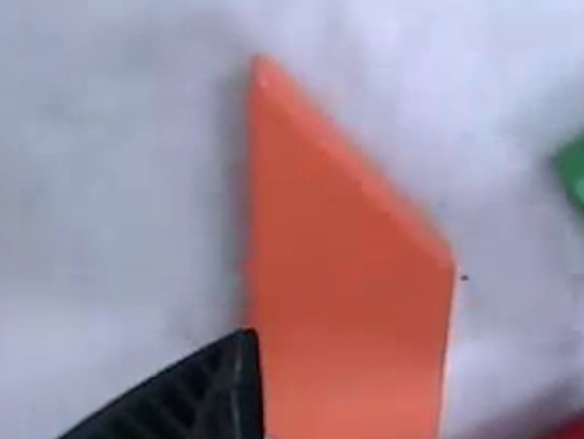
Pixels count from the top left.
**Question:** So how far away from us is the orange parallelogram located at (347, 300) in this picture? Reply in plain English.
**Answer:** The orange parallelogram located at (347, 300) sits 11.4 centimeters from the camera.

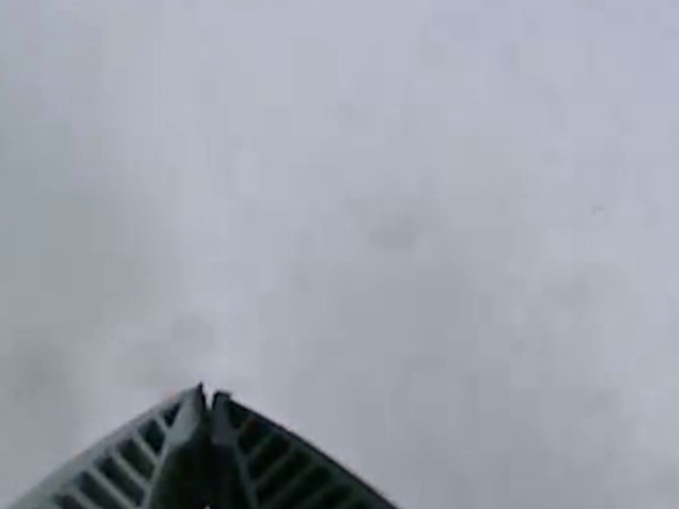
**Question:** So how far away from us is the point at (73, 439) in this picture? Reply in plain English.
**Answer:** The point at (73, 439) sits 14.0 centimeters from the camera.

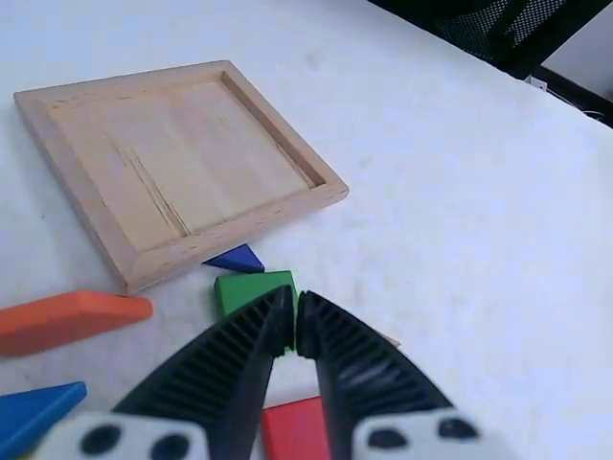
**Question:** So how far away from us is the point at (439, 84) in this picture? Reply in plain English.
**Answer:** The point at (439, 84) sits 31.0 centimeters from the camera.

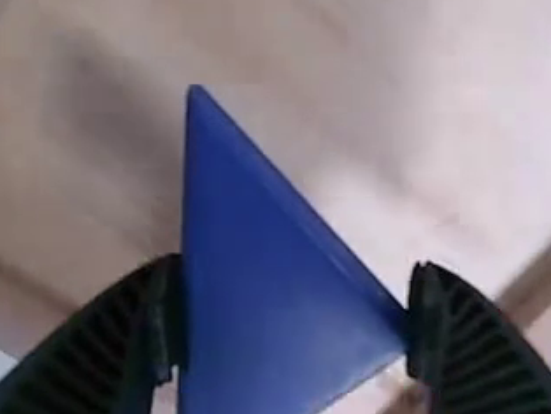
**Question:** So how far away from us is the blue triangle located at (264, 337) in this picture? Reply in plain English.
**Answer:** The blue triangle located at (264, 337) sits 12.7 centimeters from the camera.

